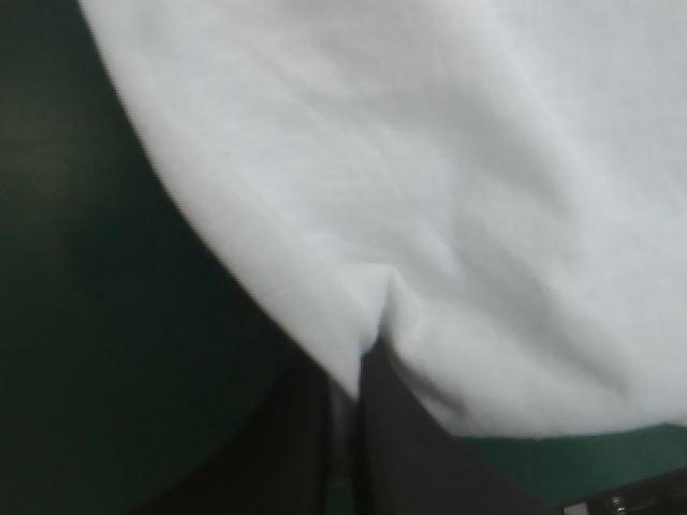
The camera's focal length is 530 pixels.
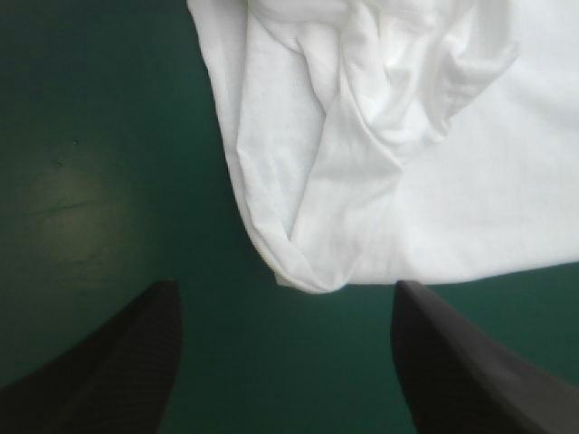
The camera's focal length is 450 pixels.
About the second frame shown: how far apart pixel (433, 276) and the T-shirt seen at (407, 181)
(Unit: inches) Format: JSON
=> {"value_in": 2.0}
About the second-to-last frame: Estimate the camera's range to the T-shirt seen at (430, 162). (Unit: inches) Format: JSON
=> {"value_in": 3.8}
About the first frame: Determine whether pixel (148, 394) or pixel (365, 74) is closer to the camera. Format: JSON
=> {"value": "pixel (365, 74)"}
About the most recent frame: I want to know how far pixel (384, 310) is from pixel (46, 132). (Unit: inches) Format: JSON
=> {"value_in": 7.5}
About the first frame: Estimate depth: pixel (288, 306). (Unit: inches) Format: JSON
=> {"value_in": 4.0}
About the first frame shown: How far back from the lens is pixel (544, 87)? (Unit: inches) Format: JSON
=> {"value_in": 3.7}
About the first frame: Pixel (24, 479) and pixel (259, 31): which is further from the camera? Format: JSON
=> {"value": "pixel (24, 479)"}
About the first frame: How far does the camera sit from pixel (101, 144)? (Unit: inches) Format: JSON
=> {"value_in": 3.7}
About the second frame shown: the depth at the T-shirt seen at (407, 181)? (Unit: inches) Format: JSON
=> {"value_in": 8.7}
